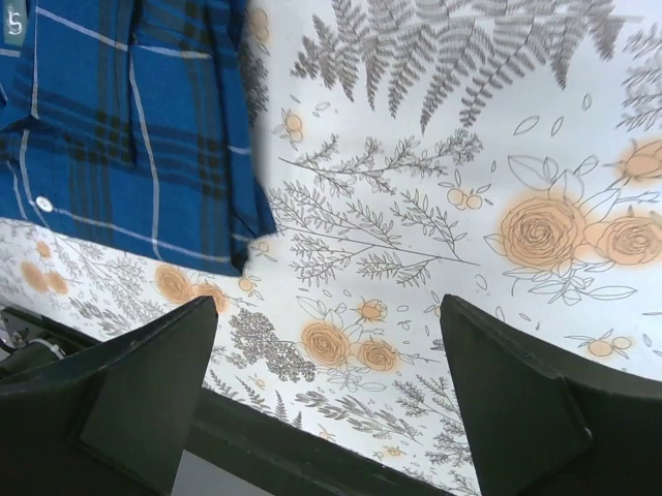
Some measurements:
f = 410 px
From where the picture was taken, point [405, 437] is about 32.0 cm away.
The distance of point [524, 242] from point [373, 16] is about 14.3 cm.
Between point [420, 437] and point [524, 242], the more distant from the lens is point [420, 437].
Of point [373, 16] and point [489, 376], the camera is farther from point [373, 16].
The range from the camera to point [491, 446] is 10.3 cm.
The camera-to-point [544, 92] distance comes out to 18.8 cm.
